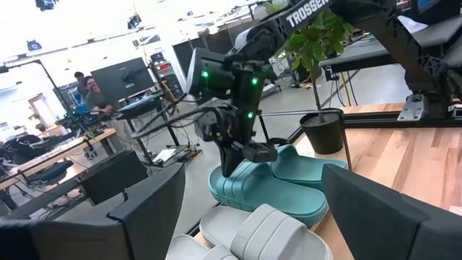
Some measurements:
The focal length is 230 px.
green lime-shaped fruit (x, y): no green lime-shaped fruit in this image
the strap at (249, 180) distance from fingertips: 366 millimeters
